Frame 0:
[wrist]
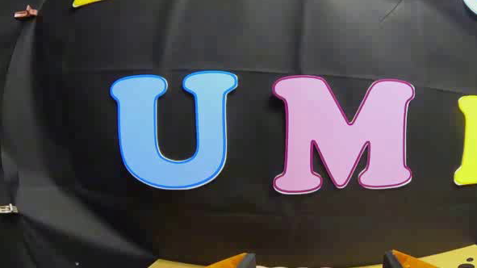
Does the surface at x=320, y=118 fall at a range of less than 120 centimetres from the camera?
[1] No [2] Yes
[2] Yes
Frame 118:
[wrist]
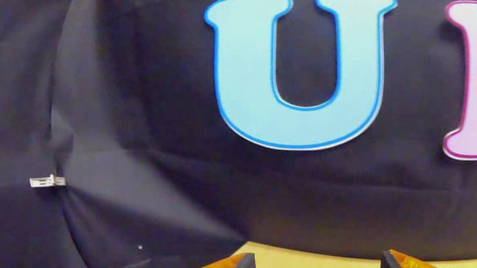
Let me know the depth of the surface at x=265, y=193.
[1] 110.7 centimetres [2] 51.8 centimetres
[2] 51.8 centimetres
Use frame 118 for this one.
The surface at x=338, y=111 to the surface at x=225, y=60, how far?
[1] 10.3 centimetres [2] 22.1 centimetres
[2] 22.1 centimetres
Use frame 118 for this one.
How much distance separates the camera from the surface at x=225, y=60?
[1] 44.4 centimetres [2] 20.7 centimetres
[1] 44.4 centimetres
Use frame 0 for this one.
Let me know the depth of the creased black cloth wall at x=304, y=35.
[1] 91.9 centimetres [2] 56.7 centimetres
[2] 56.7 centimetres
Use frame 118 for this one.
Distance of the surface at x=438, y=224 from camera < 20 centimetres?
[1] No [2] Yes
[1] No
